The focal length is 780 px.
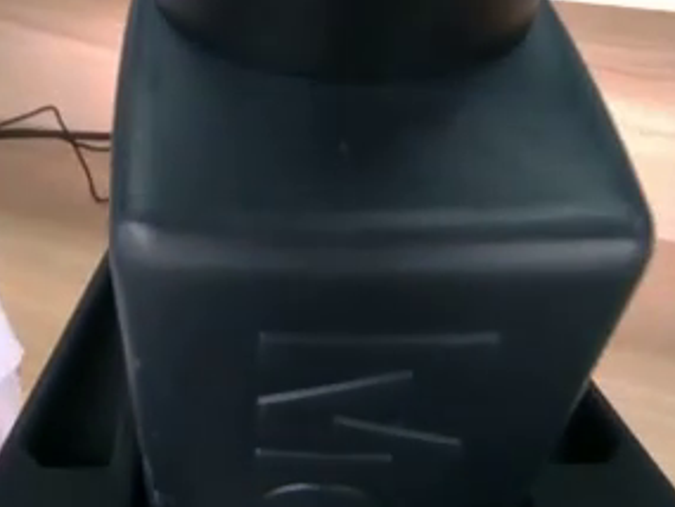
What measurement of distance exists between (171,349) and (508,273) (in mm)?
24

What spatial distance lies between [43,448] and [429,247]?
0.051 metres

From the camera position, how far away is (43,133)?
0.553 metres

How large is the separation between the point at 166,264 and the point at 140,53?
20 millimetres

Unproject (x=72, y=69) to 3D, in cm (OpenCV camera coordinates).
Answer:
(-19.1, -13.2, 54.2)

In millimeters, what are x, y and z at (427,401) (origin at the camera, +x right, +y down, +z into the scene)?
(7, 12, 63)

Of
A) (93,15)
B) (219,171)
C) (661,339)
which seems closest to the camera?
(219,171)

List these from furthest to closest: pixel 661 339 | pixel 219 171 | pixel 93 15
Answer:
pixel 93 15 → pixel 661 339 → pixel 219 171

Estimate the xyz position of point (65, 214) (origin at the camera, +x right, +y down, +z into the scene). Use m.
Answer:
(-0.173, -0.025, 0.477)

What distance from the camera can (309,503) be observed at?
0.072 meters

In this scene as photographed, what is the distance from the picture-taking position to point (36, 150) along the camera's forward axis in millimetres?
551

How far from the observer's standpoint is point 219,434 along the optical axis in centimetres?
6.4

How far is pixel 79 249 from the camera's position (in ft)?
1.452

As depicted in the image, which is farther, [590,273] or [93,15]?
[93,15]

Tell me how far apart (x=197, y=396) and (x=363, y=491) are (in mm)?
20

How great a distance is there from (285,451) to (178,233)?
0.025m

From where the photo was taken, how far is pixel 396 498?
72mm

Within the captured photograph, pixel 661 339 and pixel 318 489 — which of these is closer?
pixel 318 489

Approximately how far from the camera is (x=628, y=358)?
0.389 metres

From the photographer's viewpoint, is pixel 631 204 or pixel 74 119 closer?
pixel 631 204

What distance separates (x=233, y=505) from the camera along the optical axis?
0.072 meters

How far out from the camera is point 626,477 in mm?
84
